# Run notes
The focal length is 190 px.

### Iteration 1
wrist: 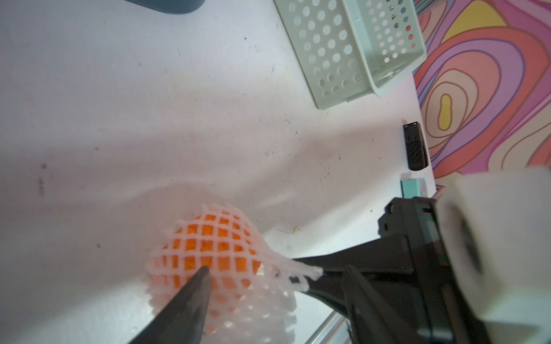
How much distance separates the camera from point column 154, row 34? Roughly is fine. Close to 16 centimeters.
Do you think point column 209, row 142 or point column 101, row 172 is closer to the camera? Point column 101, row 172 is the nearer one.
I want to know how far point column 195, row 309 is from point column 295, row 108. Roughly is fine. It comes to 22 centimeters.
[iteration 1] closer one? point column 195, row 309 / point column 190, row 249 Point column 195, row 309 sits closer.
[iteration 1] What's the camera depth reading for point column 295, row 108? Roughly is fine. Looks like 25 centimeters.

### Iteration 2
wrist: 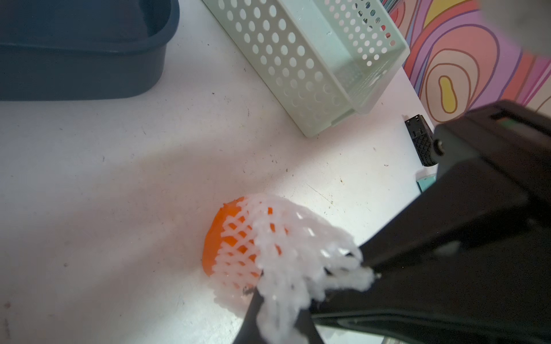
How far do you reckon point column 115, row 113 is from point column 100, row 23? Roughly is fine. About 8 centimeters apart.
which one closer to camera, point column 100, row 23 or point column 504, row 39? Point column 100, row 23 is nearer the lens.

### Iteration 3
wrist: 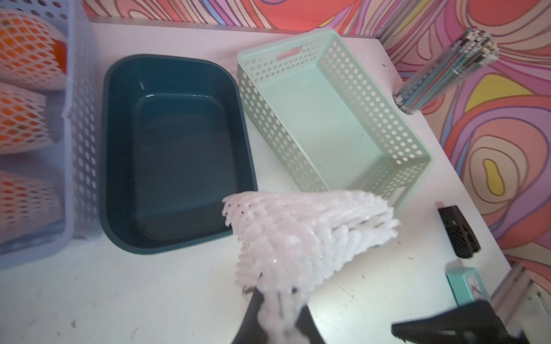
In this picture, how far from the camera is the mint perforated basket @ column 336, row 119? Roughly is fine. Around 44 centimeters.
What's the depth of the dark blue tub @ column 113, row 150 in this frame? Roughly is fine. I'd estimate 22 centimeters.
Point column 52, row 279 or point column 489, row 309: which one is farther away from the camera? point column 52, row 279
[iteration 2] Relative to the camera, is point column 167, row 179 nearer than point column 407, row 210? no
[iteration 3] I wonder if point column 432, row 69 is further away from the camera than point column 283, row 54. yes
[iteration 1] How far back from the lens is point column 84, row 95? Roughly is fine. Looks like 13 centimeters.
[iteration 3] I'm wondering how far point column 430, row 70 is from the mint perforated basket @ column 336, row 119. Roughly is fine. About 26 centimeters apart.
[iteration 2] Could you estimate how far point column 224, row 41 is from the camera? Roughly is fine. 23 centimeters, roughly.
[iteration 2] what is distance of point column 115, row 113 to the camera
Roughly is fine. I'd estimate 15 centimeters.
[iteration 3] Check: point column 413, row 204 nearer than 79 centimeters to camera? yes
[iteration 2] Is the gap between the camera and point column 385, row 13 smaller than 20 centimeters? no
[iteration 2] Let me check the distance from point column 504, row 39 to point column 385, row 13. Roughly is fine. They're about 32 centimeters apart.
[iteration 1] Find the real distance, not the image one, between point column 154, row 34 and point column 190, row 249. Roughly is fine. ~16 centimeters
